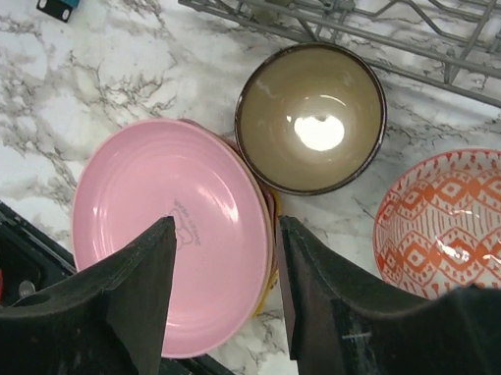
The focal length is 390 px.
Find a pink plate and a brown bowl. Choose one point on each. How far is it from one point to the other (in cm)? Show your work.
Pink plate: at (159, 168), depth ≈ 34.1 cm
Brown bowl: at (310, 111), depth ≈ 32.7 cm
Gap in the image plane ≈ 14.0 cm
Depth gap = 34.1 - 32.7 = 1.4 cm
Distance = √(gap in the image plane² + depth gap²) = √(14.0² + 1.4²) = 14.1 cm
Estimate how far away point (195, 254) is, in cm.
33.1
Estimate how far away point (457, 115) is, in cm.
29.1
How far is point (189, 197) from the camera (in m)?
0.332
